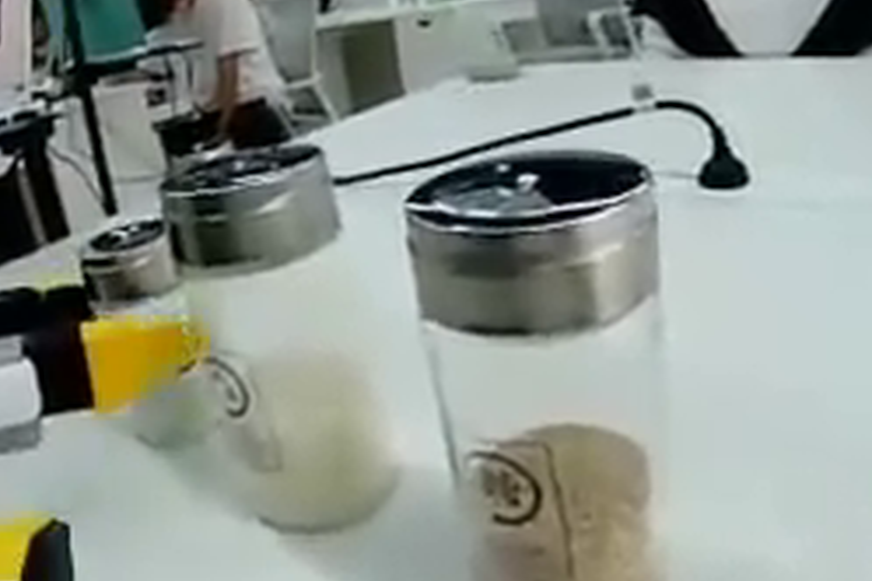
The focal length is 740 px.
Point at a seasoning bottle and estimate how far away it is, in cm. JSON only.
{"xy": [534, 246], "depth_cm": 13.5}
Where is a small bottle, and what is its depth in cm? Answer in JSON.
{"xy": [127, 271], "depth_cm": 26.6}
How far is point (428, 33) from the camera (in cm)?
343.0
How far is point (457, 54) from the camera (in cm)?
340.1
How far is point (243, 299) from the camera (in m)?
0.200
